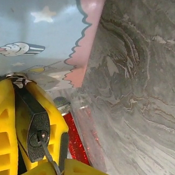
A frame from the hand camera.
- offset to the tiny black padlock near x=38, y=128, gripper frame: 0.011 metres left, 0.009 metres up, 0.022 metres forward
